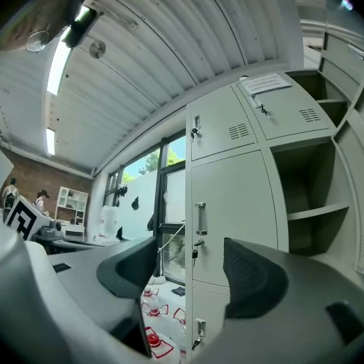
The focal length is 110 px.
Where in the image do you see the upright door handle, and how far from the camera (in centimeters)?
(201,217), 34.6 centimeters

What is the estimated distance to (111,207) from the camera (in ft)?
4.74

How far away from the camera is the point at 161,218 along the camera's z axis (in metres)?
1.43

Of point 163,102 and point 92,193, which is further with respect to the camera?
point 92,193

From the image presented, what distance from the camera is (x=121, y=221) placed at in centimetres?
214.4

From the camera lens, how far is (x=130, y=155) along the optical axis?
95.90 inches

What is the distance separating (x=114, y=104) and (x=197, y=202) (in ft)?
7.15

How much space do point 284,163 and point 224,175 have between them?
293mm

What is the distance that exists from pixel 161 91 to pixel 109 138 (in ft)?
5.76

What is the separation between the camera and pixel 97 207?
9.524 ft

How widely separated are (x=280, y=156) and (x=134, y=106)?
82.83 inches

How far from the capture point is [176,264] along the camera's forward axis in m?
1.14

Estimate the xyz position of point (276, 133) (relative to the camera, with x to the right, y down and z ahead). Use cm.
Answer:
(31.0, -16.5, 26.5)

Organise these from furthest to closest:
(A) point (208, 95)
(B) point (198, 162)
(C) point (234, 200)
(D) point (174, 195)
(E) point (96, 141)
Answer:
(E) point (96, 141), (D) point (174, 195), (A) point (208, 95), (B) point (198, 162), (C) point (234, 200)

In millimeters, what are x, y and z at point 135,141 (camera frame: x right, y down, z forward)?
(-960, -839, 2053)

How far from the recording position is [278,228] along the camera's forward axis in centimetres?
20.4

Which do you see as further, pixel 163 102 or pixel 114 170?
pixel 114 170

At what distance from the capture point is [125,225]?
199.1 cm
